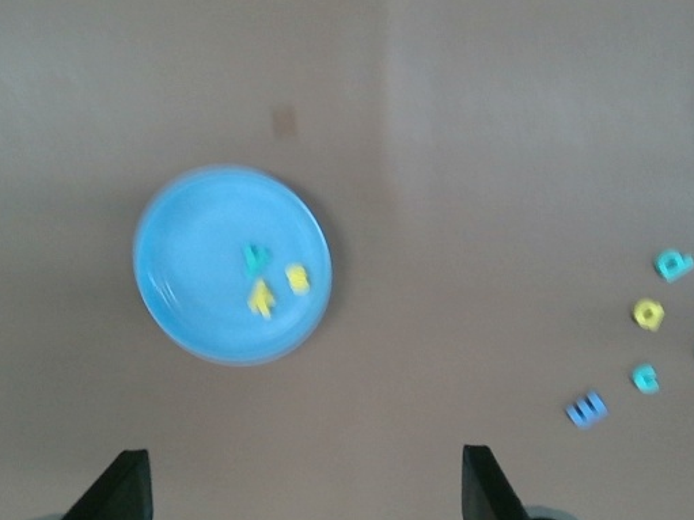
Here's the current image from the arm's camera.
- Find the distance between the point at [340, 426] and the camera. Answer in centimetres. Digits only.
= 59
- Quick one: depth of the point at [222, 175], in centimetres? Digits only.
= 51
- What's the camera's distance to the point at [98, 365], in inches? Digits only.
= 23
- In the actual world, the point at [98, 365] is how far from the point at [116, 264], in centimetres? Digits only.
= 12
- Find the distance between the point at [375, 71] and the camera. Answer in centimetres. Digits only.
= 50
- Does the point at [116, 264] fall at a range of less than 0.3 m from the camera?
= No.
